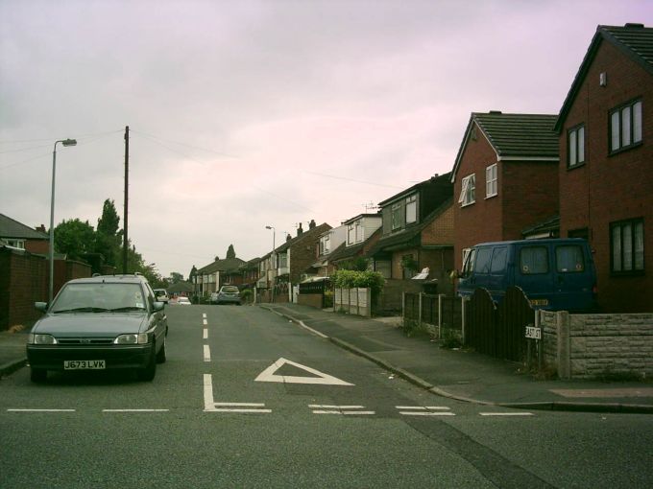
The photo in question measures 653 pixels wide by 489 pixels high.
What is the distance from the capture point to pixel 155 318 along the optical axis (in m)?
12.3

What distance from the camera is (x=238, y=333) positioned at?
22359mm

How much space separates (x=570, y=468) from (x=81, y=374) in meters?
8.74

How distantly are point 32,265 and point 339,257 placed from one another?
119ft

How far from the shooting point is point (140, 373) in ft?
37.0

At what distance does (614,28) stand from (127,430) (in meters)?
17.3

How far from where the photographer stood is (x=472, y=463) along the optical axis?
6305mm

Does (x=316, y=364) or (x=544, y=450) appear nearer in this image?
(x=544, y=450)

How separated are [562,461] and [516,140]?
21.3m

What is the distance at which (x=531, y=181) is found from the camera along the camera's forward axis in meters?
25.3

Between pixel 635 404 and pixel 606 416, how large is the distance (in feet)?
2.49

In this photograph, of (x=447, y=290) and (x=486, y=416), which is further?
(x=447, y=290)

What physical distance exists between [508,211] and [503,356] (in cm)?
1190

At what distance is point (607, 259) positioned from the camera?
18.3m

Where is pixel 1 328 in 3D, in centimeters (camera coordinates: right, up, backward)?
(-876, -226, -1895)

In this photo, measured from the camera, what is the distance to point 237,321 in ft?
91.4

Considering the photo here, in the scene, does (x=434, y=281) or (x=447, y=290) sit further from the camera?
(x=447, y=290)

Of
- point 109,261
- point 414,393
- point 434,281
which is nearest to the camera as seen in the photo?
point 414,393

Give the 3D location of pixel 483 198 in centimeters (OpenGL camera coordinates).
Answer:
(608, 177, -2722)

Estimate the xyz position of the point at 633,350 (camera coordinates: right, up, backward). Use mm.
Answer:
(5142, -1778, -11789)

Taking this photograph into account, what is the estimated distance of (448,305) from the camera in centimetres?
1809

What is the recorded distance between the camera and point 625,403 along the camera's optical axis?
9.56 metres

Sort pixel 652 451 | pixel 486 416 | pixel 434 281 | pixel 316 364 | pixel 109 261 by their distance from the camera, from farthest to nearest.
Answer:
pixel 109 261 > pixel 434 281 > pixel 316 364 > pixel 486 416 > pixel 652 451
